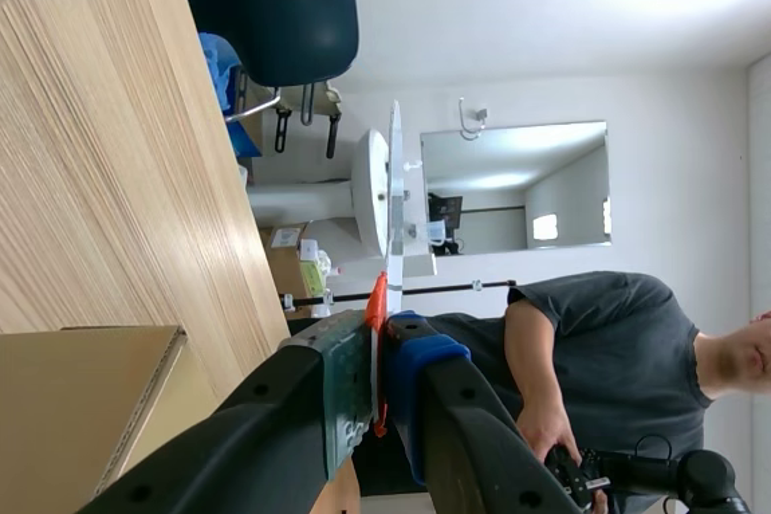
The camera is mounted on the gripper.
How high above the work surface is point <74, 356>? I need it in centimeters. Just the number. 7.6
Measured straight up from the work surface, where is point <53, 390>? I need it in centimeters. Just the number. 7.6
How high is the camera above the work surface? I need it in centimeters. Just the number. 17.8
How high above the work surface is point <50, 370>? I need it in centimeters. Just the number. 7.1
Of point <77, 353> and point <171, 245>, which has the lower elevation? point <171, 245>
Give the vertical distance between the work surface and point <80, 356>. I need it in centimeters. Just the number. 7.7
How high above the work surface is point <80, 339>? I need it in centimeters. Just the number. 7.4
